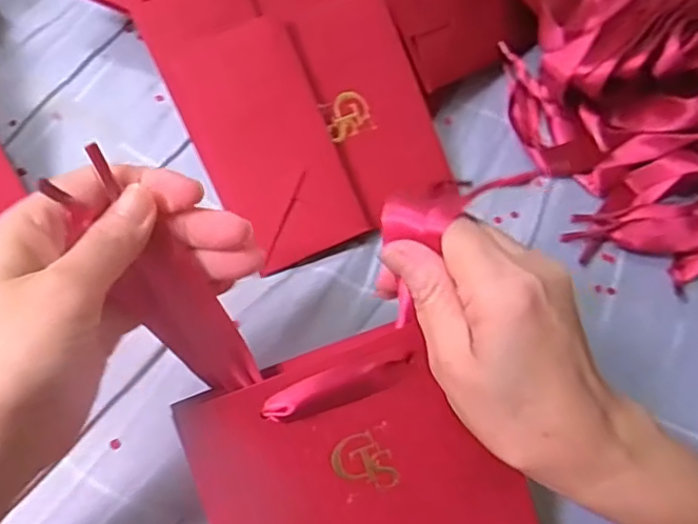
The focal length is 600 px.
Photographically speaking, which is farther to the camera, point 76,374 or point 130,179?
point 130,179

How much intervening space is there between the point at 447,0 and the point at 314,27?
8.9cm

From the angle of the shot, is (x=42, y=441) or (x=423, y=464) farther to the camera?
(x=423, y=464)

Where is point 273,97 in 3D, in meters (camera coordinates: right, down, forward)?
(-0.047, -0.094, 0.363)

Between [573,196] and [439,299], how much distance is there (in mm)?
209

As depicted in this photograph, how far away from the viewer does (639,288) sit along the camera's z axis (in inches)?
16.08

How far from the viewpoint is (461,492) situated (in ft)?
0.900

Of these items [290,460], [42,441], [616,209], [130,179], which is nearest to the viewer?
[42,441]

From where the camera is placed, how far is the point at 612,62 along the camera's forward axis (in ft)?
1.364

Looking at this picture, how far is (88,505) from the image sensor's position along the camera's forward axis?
26.3 cm

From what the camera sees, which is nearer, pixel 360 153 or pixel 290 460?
pixel 290 460

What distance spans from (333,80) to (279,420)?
22.7 centimetres

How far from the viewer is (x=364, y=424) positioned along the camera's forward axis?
0.841ft

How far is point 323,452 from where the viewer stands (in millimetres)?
251

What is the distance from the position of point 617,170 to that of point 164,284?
0.323 meters

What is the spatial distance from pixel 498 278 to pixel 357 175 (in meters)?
0.161

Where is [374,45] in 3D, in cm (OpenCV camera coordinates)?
(1.0, -13.1, 40.3)

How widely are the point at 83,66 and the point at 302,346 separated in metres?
0.248

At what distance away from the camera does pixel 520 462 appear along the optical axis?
24.6cm

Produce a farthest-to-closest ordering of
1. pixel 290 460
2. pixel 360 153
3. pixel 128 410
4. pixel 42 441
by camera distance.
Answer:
pixel 360 153 → pixel 128 410 → pixel 290 460 → pixel 42 441

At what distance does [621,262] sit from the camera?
416 millimetres

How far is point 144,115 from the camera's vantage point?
1.286 feet

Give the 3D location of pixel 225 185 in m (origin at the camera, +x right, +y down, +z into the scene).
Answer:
(-0.074, -0.044, 0.354)
